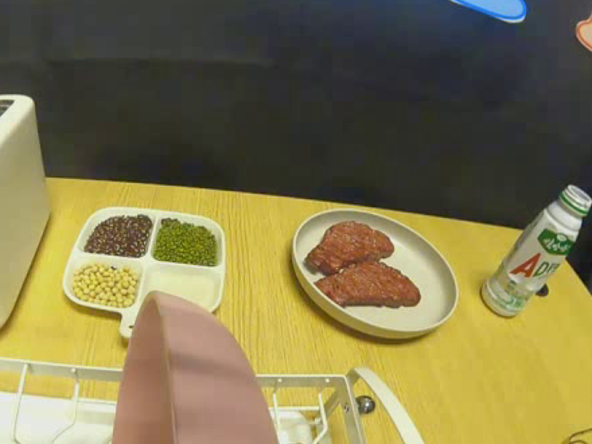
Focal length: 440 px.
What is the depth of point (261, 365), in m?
0.39
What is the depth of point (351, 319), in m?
0.42
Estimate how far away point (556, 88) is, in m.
0.54
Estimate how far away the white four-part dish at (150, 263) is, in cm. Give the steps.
Real size ~ 16.0 cm
Opposite edges: (65, 266), (223, 282)
Size in the image = sqrt((223 - 65)**2 + (282 - 266)**2) = 159 px
Depth = focal length * real size / size in the image = 440 * 16.0 / 159 = 44.3 cm
